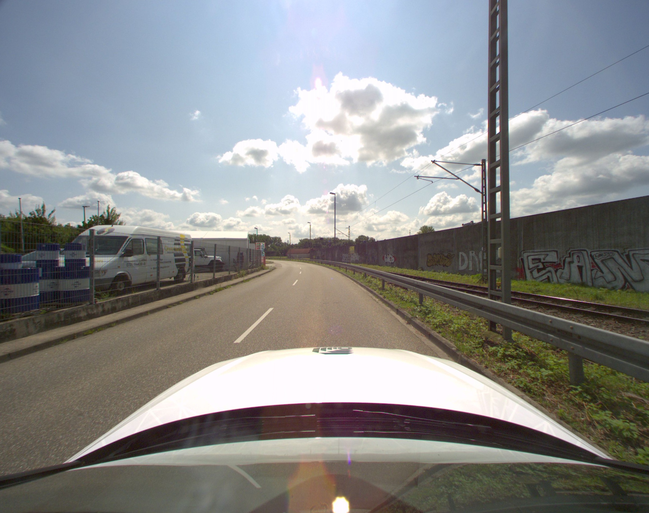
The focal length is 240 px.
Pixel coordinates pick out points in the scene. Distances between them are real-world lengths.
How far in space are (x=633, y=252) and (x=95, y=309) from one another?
1950 centimetres

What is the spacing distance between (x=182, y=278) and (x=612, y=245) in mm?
19294

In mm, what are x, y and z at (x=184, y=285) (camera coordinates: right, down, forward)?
(-6119, 1284, 10280)

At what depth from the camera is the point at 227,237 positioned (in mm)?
22847

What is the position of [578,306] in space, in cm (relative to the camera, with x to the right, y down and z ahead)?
(831, 169, 810)

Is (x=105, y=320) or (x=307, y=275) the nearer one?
(x=105, y=320)

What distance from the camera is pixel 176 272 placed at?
389 inches

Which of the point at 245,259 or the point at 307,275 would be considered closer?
the point at 307,275

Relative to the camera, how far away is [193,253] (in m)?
11.2

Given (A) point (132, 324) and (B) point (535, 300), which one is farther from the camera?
(B) point (535, 300)

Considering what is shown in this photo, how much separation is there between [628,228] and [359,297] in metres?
12.5

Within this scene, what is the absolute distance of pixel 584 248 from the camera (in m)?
12.1

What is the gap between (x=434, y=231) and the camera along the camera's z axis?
24.3 metres

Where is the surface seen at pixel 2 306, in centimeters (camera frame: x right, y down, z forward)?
(-653, 102, 486)

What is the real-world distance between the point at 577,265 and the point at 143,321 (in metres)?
18.4

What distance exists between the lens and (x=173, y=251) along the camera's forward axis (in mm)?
9635

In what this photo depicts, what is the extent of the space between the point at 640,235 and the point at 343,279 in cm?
1329

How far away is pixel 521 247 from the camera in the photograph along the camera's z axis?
15.2m

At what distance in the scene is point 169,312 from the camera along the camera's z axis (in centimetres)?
698

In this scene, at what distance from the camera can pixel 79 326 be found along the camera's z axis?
534 cm

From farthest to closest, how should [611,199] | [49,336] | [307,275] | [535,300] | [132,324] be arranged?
[307,275] → [611,199] → [535,300] → [132,324] → [49,336]

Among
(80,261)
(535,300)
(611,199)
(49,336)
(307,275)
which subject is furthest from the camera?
(307,275)

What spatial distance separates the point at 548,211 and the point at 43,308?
2072cm
